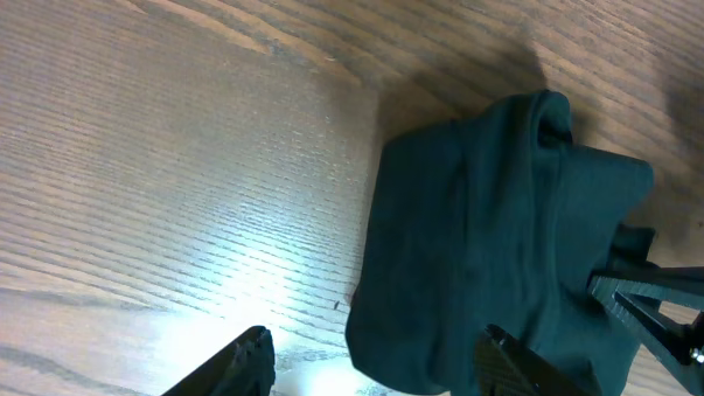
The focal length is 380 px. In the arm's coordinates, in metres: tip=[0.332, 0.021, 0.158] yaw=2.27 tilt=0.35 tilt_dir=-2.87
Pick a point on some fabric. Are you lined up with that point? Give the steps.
Fabric: at (503, 202)
Going straight down, the gripper lands at: (336, 224)
Gap right in the picture ≈ 0.084 m
Gap up in the picture ≈ 0.024 m
Picture right, in the arm's axes = (cos(yaw), sin(yaw)) = (cos(2.27), sin(2.27)) = (-0.644, 0.765)
Picture up, in the arm's axes = (-sin(yaw), cos(yaw)) = (-0.765, -0.644)
Move = gap right * picture right + gap up * picture up = 0.084 * (-0.644, 0.765) + 0.024 * (-0.765, -0.644) = (-0.072, 0.049) m
Goal = tip + move = (0.332, 0.021) + (-0.072, 0.049) = (0.260, 0.070) m
Length of the move = sqrt((-0.072)^2 + 0.049^2) = 0.087 m
Lined up (within 0.02 m)? 0.087 >= 0.02, so no
